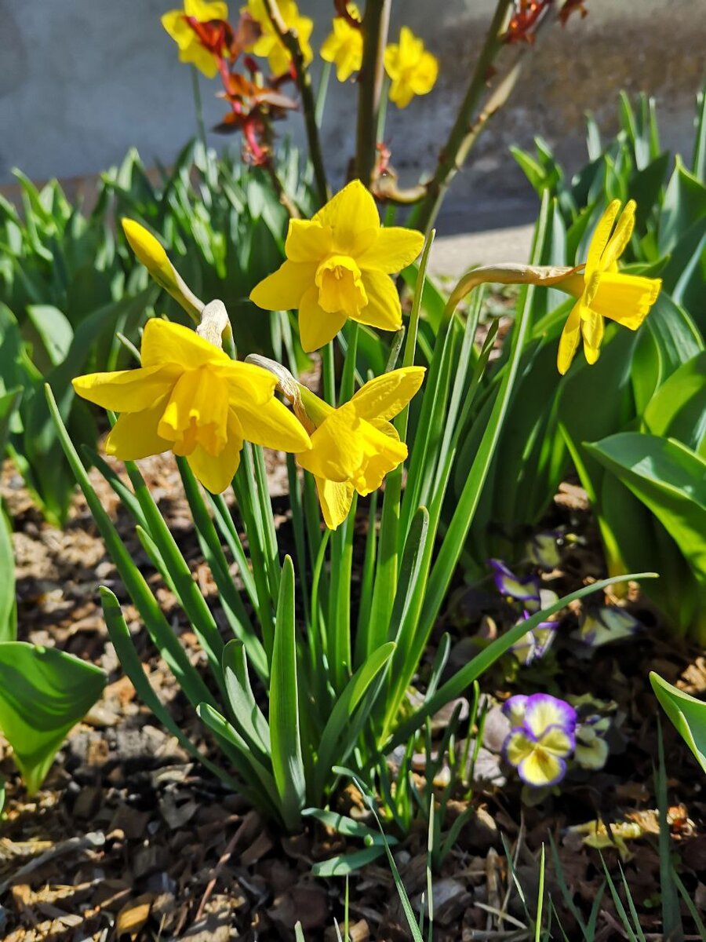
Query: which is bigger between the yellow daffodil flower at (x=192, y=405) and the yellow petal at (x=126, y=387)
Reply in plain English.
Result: The yellow daffodil flower is the bigger object.
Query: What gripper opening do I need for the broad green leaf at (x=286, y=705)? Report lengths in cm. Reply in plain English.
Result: 1.1 centimetres wide.
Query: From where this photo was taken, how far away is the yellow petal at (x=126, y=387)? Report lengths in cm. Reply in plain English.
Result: I'd estimate 34.1 centimetres.
